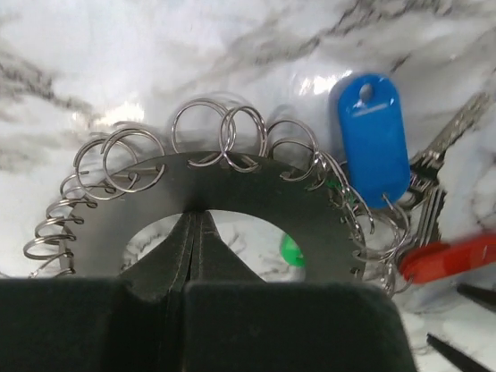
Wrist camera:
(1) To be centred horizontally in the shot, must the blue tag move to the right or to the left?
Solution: Left.
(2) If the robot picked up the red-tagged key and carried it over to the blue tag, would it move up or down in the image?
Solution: Up.
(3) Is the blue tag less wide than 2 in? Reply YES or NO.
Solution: YES.
